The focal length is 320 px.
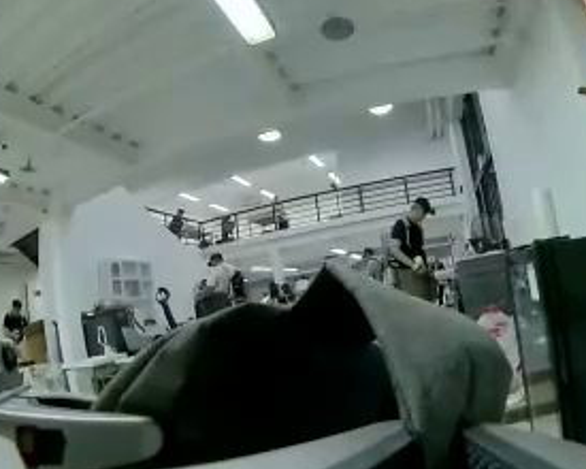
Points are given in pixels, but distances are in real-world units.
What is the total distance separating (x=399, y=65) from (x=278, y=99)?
1088mm

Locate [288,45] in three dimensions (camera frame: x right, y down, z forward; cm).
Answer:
(-12.1, -139.9, 240.7)

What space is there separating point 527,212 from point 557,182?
2.881ft

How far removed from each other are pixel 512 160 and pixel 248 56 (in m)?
2.41

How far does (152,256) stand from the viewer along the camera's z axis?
19.544 feet

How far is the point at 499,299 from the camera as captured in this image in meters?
2.25

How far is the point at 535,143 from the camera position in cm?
185.9

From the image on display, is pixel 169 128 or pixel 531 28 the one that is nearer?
pixel 531 28

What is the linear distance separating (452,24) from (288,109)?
1.54 m

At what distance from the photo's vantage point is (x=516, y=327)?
91.1cm

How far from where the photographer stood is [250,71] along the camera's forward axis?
8.664ft

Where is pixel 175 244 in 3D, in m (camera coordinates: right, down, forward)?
(-2.140, 0.151, 6.354)

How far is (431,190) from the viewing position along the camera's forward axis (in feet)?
16.25

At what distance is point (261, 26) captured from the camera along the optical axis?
5.993 feet

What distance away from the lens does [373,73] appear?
2.66m

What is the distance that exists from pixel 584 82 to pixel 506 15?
107.8cm

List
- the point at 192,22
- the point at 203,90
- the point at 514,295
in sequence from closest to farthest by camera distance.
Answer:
the point at 514,295, the point at 192,22, the point at 203,90

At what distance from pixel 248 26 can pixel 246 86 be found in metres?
1.00

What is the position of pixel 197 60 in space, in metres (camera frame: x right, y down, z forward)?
(-0.776, -1.249, 2.451)

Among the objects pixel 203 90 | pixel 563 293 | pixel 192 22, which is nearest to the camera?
pixel 563 293

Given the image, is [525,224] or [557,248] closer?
[557,248]

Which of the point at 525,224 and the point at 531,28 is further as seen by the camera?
the point at 525,224

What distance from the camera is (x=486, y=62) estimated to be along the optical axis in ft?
7.53
